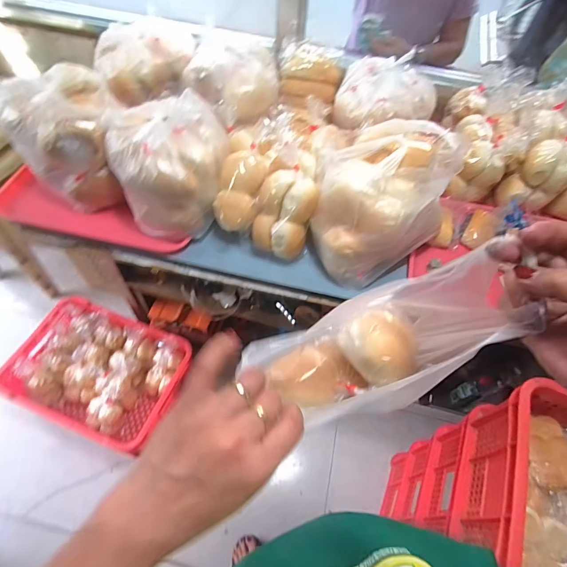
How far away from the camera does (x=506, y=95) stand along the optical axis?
0.750 m

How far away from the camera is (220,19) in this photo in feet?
4.127

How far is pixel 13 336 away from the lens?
1.500 m

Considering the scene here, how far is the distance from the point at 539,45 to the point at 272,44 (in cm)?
74.8

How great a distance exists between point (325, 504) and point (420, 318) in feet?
3.271

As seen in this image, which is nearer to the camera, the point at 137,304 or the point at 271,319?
the point at 271,319

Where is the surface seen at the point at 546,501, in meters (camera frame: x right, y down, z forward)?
(0.424, 0.351, 0.571)

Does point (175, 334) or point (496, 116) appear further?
point (175, 334)

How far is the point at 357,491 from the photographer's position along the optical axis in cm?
115.8

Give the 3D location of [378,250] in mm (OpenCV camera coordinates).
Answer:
(167, -59, 624)

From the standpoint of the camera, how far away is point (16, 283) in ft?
5.120

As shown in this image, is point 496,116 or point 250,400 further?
point 496,116

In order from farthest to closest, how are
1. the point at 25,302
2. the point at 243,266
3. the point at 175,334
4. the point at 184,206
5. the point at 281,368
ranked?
1. the point at 25,302
2. the point at 175,334
3. the point at 243,266
4. the point at 184,206
5. the point at 281,368

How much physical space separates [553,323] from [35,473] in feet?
5.358

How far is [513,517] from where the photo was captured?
1.649 feet

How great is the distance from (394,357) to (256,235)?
0.413 metres

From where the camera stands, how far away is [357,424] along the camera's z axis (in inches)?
48.11

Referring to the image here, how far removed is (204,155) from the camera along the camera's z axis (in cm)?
62.1

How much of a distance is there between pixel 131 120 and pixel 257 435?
0.631 metres

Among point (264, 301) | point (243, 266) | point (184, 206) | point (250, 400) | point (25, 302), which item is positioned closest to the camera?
point (250, 400)

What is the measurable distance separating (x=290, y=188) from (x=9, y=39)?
3.746ft

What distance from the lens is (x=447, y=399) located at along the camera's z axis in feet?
4.145

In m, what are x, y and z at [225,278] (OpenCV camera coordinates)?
(-0.117, -0.010, 0.709)
